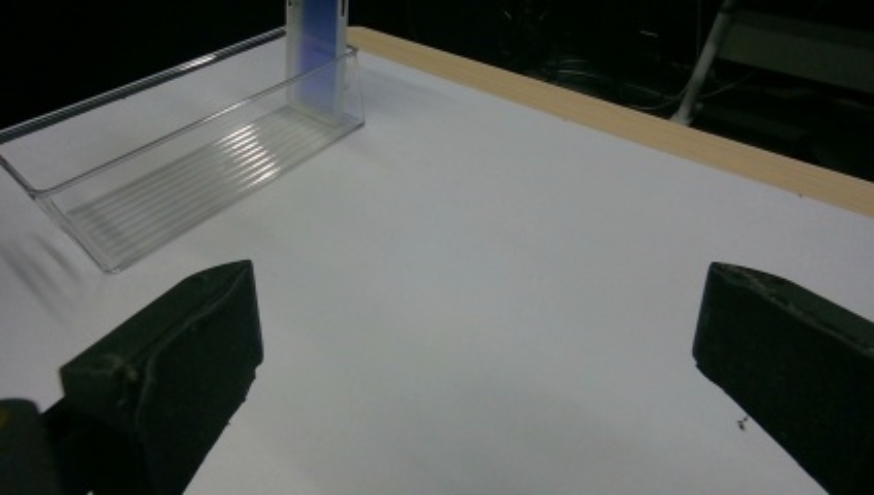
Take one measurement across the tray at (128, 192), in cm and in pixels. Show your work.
Actual span ≈ 24.9 cm
Edges: (43, 207), (360, 90)
Span in pixels = √((360 - 43)² + (207 - 90)²) = 338 px
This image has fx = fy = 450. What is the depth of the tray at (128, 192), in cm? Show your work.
Depth = focal length · actual span / span in pixels = 450 · 24.9 / 338 = 33.2 cm
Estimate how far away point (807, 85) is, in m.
1.626
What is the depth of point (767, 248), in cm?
30.6
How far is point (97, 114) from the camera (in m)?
0.455
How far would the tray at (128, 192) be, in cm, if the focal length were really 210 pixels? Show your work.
Depth = focal length · actual span / span in pixels = 210 · 24.9 / 338 = 15.5 cm
